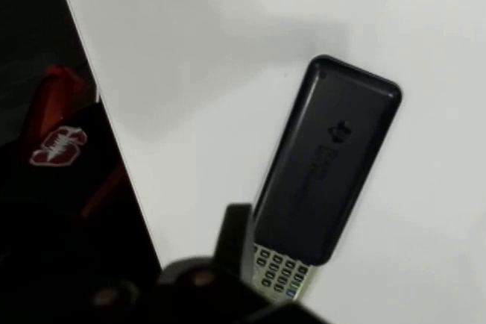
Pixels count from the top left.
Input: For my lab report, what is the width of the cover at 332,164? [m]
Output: 0.083 m
